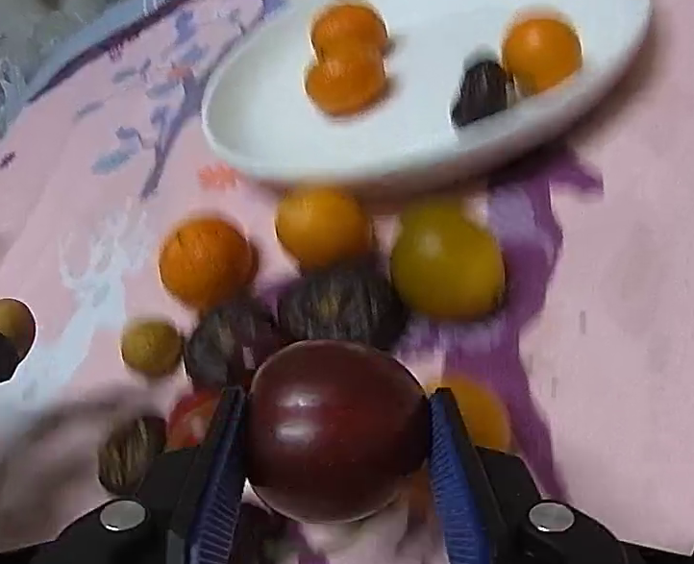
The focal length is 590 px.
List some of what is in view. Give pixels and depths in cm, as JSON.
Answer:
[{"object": "dark red plum", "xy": [336, 430], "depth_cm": 10.6}, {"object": "yellow-green fruit", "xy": [447, 260], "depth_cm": 18.9}]

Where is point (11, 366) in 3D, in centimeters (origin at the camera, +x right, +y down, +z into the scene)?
(-11.6, 3.1, 18.1)

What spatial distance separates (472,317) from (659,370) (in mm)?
66

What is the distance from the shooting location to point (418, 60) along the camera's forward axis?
1.065ft

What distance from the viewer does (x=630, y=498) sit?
0.142m

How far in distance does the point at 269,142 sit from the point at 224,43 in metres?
0.222

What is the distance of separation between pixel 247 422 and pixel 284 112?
10.30 inches

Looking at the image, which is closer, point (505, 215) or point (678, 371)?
point (678, 371)

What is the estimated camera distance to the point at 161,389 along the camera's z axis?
0.807ft

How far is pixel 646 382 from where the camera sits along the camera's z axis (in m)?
0.161

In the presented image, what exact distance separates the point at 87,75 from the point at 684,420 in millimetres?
660

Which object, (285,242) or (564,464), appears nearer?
(564,464)

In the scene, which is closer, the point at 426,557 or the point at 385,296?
the point at 426,557

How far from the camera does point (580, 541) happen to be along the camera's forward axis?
74 mm

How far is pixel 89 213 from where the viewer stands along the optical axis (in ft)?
1.243

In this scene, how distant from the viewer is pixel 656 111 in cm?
22.4

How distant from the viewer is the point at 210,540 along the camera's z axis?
8.2cm

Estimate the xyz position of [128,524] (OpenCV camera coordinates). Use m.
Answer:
(-0.031, 0.035, 0.076)
